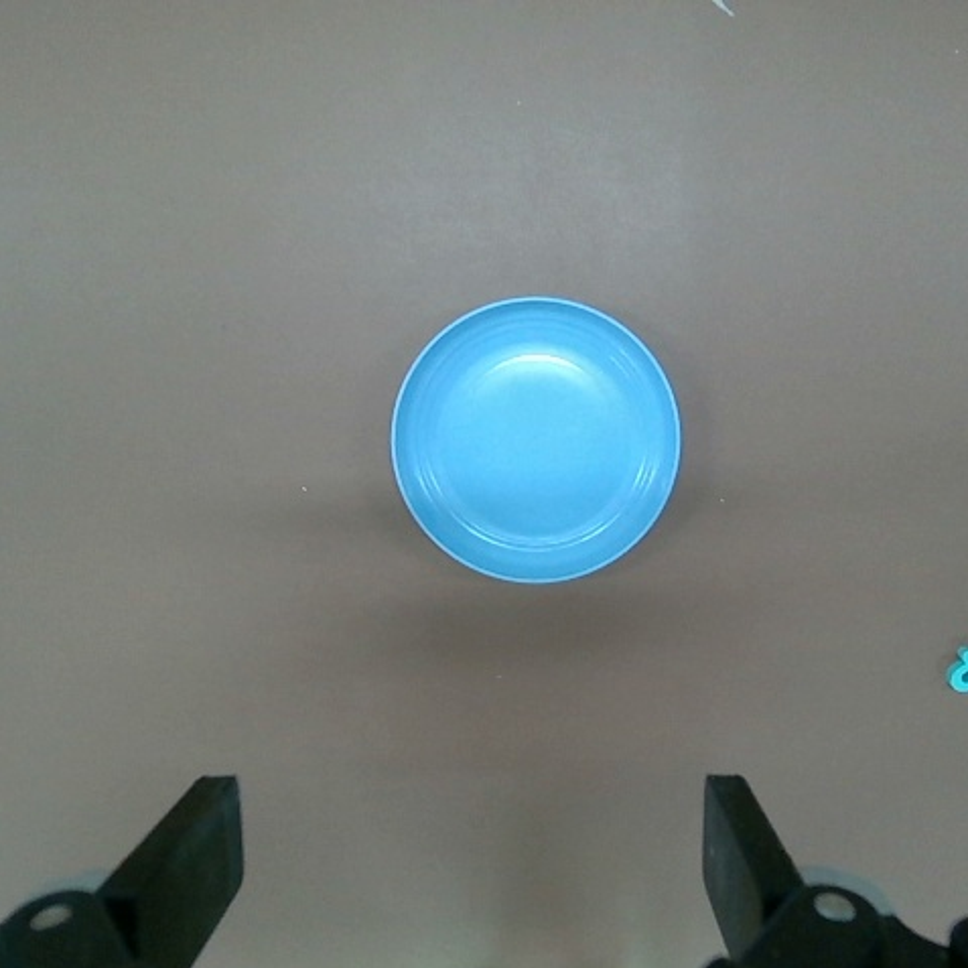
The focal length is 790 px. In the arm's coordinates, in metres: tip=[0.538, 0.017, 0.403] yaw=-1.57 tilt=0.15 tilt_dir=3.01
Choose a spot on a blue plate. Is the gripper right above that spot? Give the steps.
Blue plate: pixel (538, 417)
Spot straight below the gripper: (520, 449)
Gap right in the image ≈ 0.013 m
Gap up in the image ≈ 0.022 m
Image right, in the arm's axes = (cos(yaw), sin(yaw)) = (cos(-1.57), sin(-1.57)) = (0.001, -1.000)
Image up, in the arm's axes = (-sin(yaw), cos(yaw)) = (1.000, 0.001)
Move = gap right · image right + gap up · image up = 0.013 · (0.001, -1.000) + 0.022 · (1.000, 0.001) = (0.022, -0.013) m
Goal = tip + move = (0.538, 0.017) + (0.022, -0.013) = (0.560, 0.004) m
Length of the move = √(0.022² + (-0.013)²) = 0.026 m
Lined up (within 0.02 m)? 0.026 ≥ 0.02, so no
